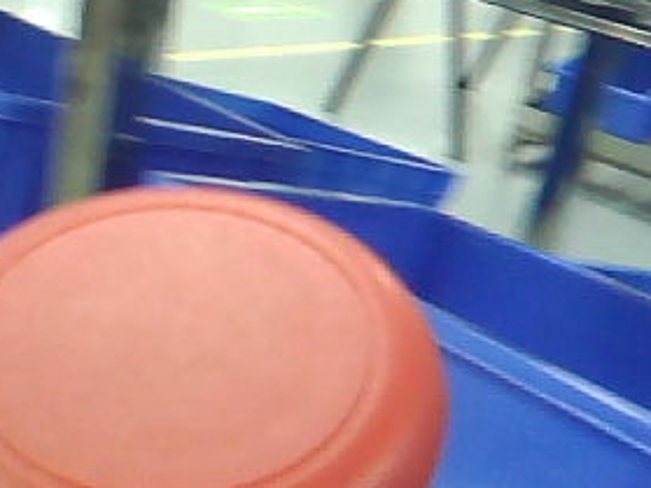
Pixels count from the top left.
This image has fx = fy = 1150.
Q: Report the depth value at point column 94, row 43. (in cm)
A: 73.1 centimetres or so.
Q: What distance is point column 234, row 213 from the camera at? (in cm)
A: 9.1 centimetres, roughly.
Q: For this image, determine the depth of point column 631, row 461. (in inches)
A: 22.4 inches from the camera.
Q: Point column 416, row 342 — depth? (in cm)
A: The depth is 8.9 centimetres.
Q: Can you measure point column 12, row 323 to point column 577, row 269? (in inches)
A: Somewhere around 34.8 inches.
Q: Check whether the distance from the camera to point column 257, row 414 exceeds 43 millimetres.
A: yep
